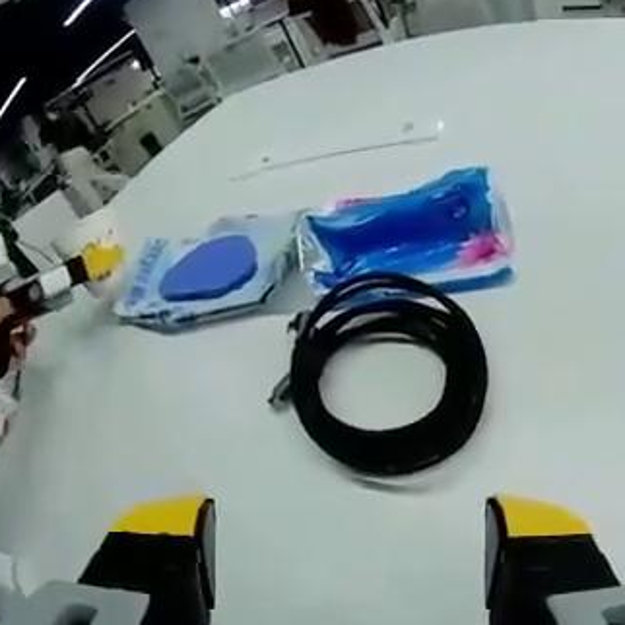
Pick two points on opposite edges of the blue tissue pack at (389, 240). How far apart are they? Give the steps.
Actual size ≈ 14.1 cm
Edges: (300, 256), (509, 221)
Apparent size = √((509 − 300)² + (256 − 221)²) = 212 px
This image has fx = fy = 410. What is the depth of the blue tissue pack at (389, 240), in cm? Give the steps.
Distance = focal length × actual size / apparent size = 410 × 14.1 / 212 = 27.3 cm
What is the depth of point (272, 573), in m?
0.16
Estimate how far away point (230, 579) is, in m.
0.17
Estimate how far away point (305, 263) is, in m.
0.28
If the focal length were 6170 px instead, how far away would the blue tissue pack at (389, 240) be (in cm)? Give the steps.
Distance = focal length × actual size / apparent size = 6170 × 14.1 / 212 = 410.4 cm
